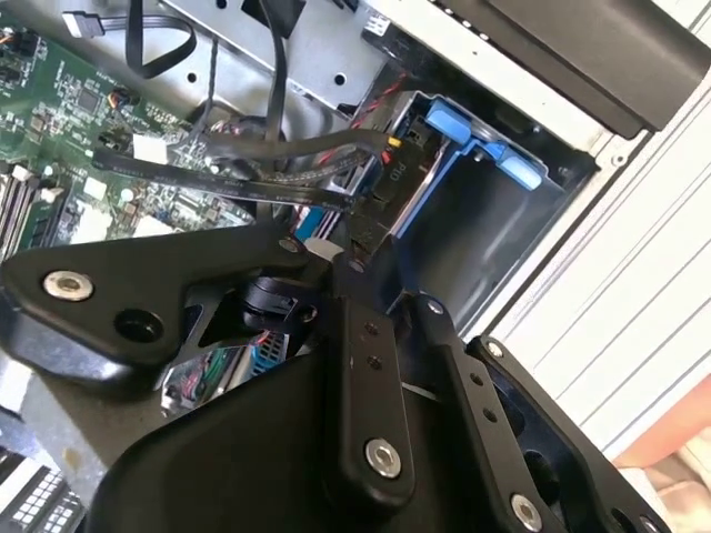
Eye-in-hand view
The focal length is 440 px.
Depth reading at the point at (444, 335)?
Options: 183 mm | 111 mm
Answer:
111 mm
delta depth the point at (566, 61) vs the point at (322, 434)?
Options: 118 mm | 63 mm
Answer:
63 mm
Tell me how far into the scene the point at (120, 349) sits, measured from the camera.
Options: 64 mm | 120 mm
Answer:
64 mm
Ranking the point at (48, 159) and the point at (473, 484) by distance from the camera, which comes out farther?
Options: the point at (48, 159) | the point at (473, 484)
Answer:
the point at (48, 159)
